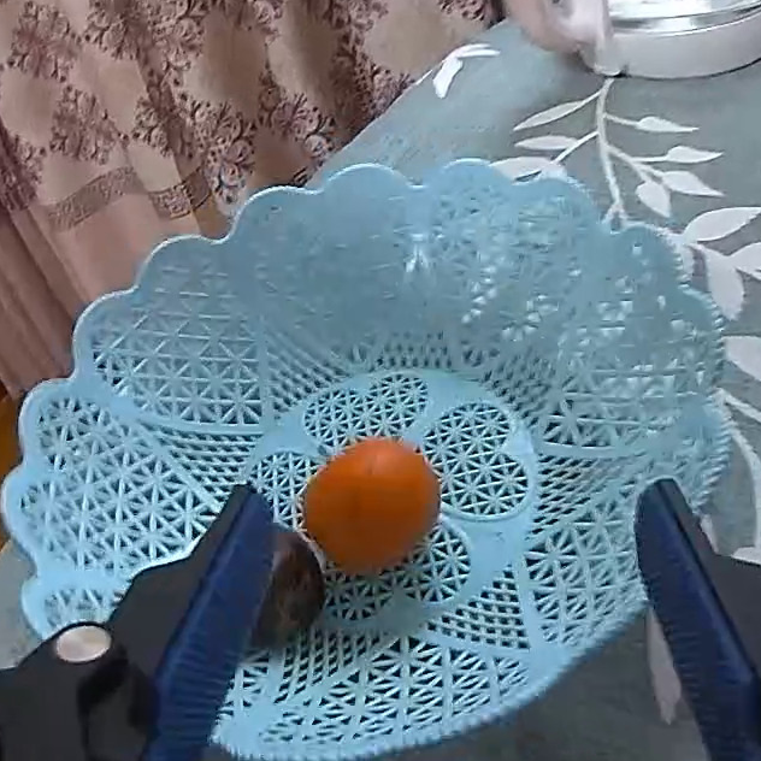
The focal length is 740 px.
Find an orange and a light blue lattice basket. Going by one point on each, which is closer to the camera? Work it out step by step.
Orange: at (371, 502), depth ≈ 19.0 cm
Light blue lattice basket: at (471, 312), depth ≈ 27.5 cm
Compare the depths: 19.0 < 27.5
Closer: orange
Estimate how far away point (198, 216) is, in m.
1.05
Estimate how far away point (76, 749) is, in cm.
5.5
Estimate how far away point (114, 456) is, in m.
0.23
